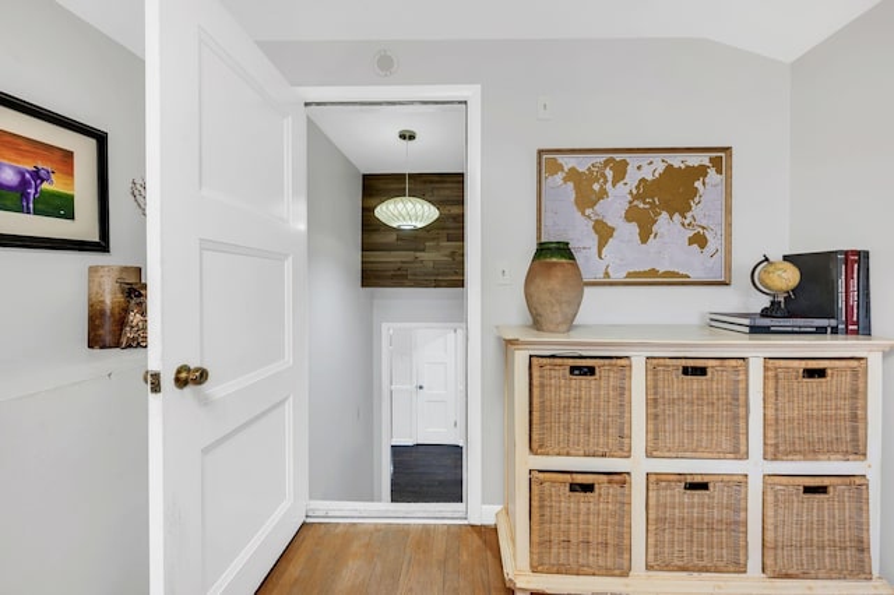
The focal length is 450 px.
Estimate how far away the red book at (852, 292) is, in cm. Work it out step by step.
Edge pixels: (852, 250), (850, 334)
Real size: about 30.9 cm
Size in the image = sqrt((852 - 850)^2 + (334 - 250)^2) = 84 px
Distance from the camera = focal length * real size / size in the image = 450 * 30.9 / 84 = 165.5 cm
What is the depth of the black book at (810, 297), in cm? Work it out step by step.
Edge pixels: (833, 250), (833, 332)
Real size: about 31.7 cm
Size in the image = 332 - 250 = 82 px
Distance from the camera = focal length * real size / size in the image = 450 * 31.7 / 82 = 174.0 cm
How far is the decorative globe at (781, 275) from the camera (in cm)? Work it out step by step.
Edge pixels: (756, 277), (800, 277)
Real size: about 17.0 cm
Size in the image = 800 - 756 = 44 px
Distance from the camera = focal length * real size / size in the image = 450 * 17.0 / 44 = 173.9 cm
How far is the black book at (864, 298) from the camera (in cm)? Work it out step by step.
Edge pixels: (862, 250), (864, 335)
Real size: about 31.0 cm
Size in the image = sqrt((864 - 862)^2 + (335 - 250)^2) = 85 px
Distance from the camera = focal length * real size / size in the image = 450 * 31.0 / 85 = 164.1 cm
